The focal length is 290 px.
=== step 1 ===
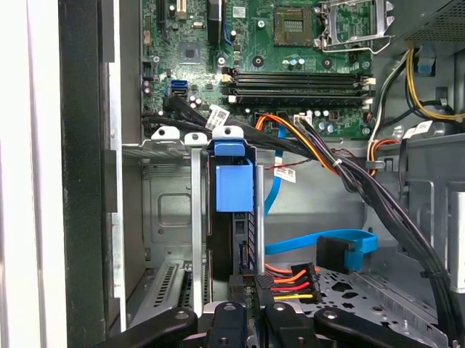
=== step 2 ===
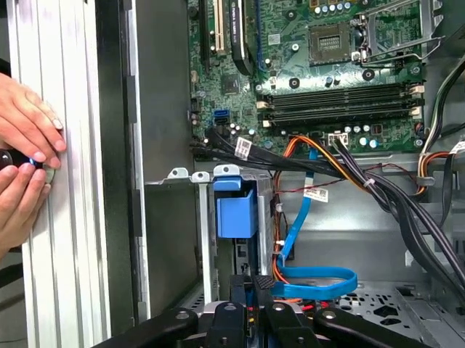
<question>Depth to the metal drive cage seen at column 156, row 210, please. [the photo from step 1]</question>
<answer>approximately 31.1 centimeters</answer>
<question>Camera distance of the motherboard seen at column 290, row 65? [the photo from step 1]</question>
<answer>approximately 30.6 centimeters</answer>
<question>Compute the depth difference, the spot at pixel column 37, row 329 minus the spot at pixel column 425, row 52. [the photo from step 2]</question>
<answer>approximately 15.5 centimeters</answer>
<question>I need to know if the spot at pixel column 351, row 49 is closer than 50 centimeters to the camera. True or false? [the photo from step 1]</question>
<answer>true</answer>
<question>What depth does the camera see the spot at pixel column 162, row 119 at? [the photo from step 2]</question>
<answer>approximately 24.8 centimeters</answer>
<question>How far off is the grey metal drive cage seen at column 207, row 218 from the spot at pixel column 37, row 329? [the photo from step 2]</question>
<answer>approximately 41.4 centimeters</answer>
